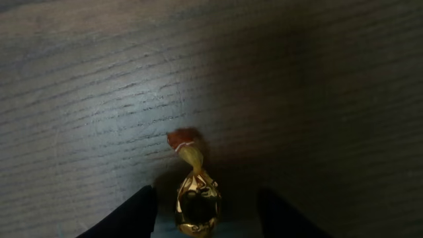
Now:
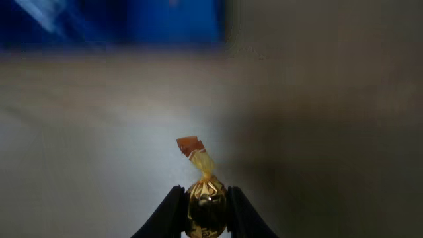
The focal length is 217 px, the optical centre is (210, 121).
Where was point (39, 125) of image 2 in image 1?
out of view
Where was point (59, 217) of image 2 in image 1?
out of view
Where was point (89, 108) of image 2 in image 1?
out of view
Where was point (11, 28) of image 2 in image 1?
out of view
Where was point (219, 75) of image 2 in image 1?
out of view
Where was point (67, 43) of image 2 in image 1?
out of view
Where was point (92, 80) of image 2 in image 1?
out of view
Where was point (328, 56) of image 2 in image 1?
out of view
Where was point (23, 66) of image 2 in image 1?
out of view
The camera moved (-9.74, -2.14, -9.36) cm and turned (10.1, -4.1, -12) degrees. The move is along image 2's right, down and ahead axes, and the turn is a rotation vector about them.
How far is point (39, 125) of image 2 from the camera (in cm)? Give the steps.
In image 1: out of view, so can't triangulate
Depth ≈ 20.8 cm
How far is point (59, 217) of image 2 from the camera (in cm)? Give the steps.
In image 1: out of view, so can't triangulate
Depth ≈ 20.1 cm
